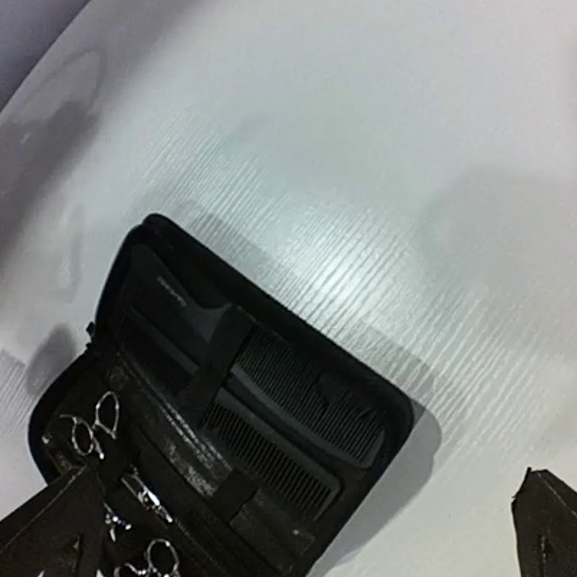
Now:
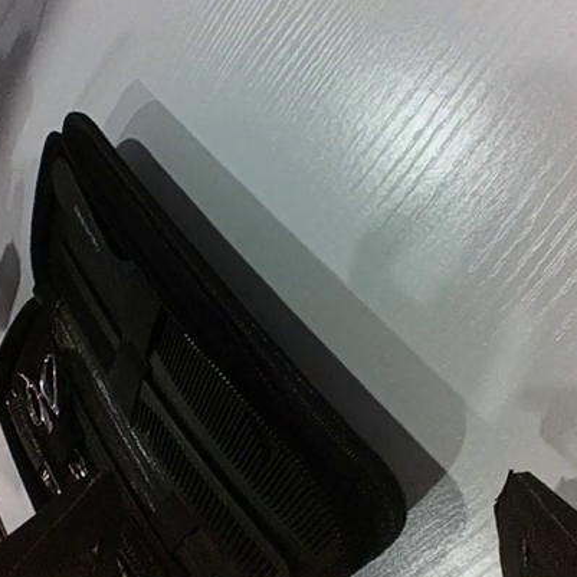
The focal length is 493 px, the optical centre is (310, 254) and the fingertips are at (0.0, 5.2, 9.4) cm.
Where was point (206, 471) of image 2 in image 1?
[275, 436]
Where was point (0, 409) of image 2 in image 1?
[35, 451]
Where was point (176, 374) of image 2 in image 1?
[255, 373]
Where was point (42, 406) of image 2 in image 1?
[93, 436]
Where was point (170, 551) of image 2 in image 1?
[227, 522]
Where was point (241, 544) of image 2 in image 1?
[299, 485]
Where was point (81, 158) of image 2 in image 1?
[170, 242]
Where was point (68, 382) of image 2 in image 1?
[124, 412]
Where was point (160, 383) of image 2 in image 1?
[237, 385]
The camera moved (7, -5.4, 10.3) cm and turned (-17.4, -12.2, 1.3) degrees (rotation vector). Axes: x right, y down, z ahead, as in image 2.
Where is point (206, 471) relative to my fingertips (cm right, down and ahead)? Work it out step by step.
Match in image 1: (275, 436)
Lens distortion: large, but it mostly cancels out here
Corrected for the turn = (275, 436) rotated by (17.4, 12.2, -1.3) degrees = (383, 278)
Disparity in y = 278 - 471 = -193 px
Pixels from centre = 278 - 254 = 24 px
Depth = (focal length * move down - pixels from centre * move ahead) / disparity = (493 * (-5.4) - 24 * 10.3) / (-193) = (-2662.2 - 247.2) / (-193) = -2909.4 / (-193) = 15.1 cm
Right of the camera ≈ -3.5 cm
Down from the camera ≈ 7.2 cm
Offset = (right, down, depth) - fingertips = (-3.5, 7.2, 15.1) - (0.0, 5.2, 9.4) = (-3.5, 2.0, 5.7) cm
Between the fingers? no
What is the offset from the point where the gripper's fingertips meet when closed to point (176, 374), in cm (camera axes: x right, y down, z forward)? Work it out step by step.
Match in image 1: (255, 373)
Lens distortion: small
Corrected for the turn = (255, 373) rotated by (17.4, 12.2, -1.3) degrees = (362, 220)
Disparity in x = 362 - 176 = 186 px
Pixels from centre = 362 - 310 = 52 px
Depth = (focal length * move right - pixels from centre * move ahead) / disparity = (493 * 7 - 52 * 10.3) / 186 = (3451 - 535.6) / 186 = 2915.4 / 186 = 15.7 cm
Right of the camera ≈ -4.5 cm
Down from the camera ≈ 4.0 cm
Offset = (right, down, depth) - fingertips = (-4.5, 4.0, 15.7) - (0.0, 5.2, 9.4) = (-4.5, -1.2, 6.3) cm
Between the fingers? no
